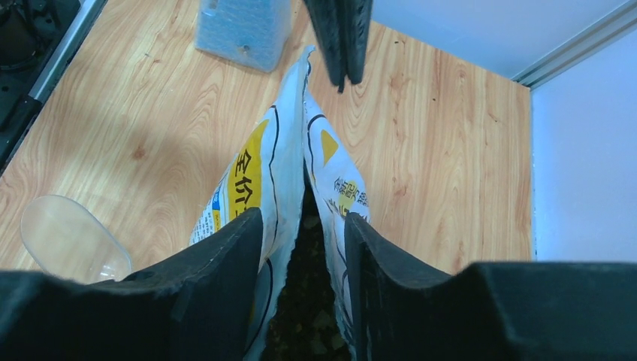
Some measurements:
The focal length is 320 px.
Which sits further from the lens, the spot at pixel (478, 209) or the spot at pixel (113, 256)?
The spot at pixel (478, 209).
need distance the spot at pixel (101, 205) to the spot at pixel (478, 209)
0.517 m.
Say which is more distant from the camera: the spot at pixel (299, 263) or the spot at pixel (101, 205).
The spot at pixel (101, 205).
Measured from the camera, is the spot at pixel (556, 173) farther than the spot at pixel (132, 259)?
Yes.
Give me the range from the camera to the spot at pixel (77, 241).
0.343 m.
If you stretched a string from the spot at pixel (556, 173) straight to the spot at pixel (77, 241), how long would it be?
0.691 m.
